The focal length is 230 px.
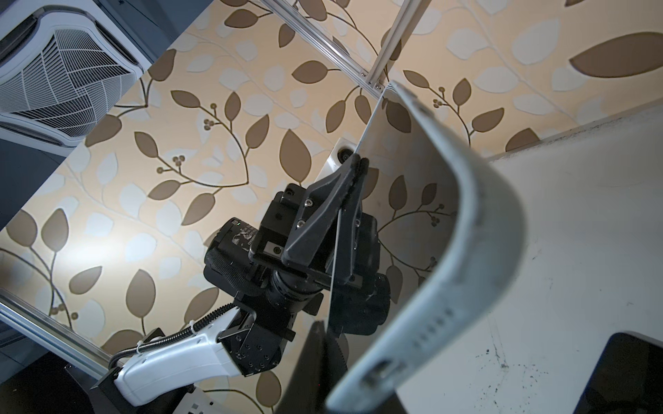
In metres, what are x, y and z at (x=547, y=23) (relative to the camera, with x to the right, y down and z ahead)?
(0.352, -0.281, 0.388)

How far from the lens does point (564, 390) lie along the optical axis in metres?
0.260

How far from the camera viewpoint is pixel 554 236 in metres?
0.374

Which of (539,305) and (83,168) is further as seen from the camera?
(83,168)

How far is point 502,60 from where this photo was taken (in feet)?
1.546

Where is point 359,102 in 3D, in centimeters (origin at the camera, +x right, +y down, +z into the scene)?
(7.6, -30.5, 75.9)

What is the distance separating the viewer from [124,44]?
1415 millimetres

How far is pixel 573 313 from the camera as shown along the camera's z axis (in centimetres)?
29.4

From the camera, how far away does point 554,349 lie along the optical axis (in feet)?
0.954

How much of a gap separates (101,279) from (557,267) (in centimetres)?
96.1

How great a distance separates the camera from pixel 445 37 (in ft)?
1.649

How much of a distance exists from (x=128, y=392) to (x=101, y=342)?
16.48 inches

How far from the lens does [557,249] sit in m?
0.357

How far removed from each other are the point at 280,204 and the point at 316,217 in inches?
2.71

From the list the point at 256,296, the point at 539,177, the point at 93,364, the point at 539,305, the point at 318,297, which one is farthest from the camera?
the point at 93,364

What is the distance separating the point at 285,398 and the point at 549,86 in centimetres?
64.4

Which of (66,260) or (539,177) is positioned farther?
(66,260)
